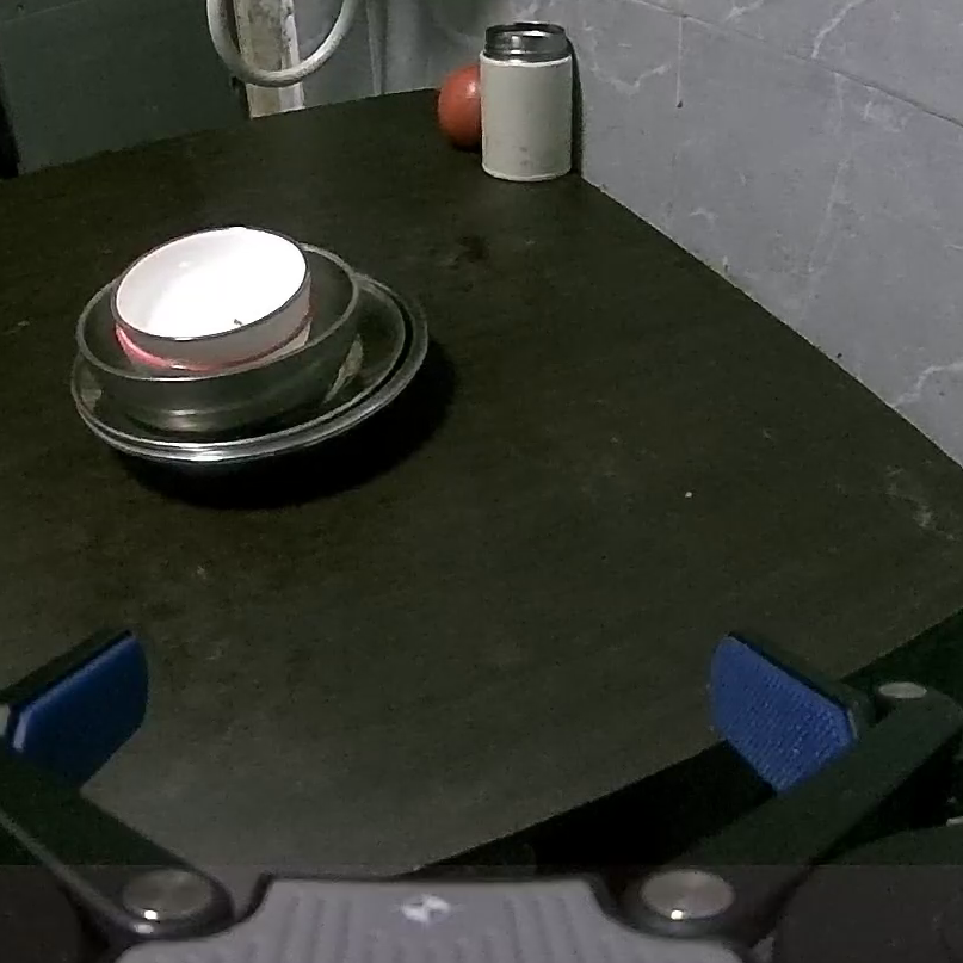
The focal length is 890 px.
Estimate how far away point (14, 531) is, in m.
0.356
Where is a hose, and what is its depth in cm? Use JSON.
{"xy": [314, 61], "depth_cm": 93.4}
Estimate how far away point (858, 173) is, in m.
0.381
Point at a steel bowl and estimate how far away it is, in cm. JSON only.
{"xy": [248, 395], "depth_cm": 34.7}
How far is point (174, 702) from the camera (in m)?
0.283
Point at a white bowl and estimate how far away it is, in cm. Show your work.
Location: (215, 298)
Endpoints: (115, 317), (309, 280)
Apparent size = √((309 - 115)² + (317 - 280)²) = 197 px
Physical size ≈ 8.5 cm
Depth = focal length · physical size / apparent size = 890 · 8.5 / 197 = 38.4 cm
